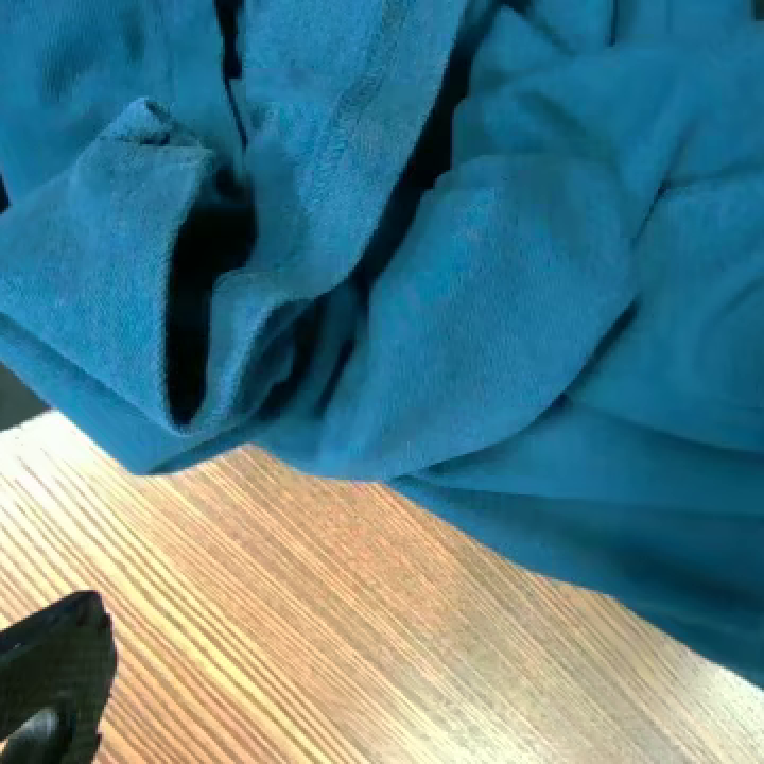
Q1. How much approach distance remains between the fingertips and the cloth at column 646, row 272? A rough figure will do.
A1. Around 14 cm forward.

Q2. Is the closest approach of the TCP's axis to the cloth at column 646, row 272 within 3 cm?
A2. Nope

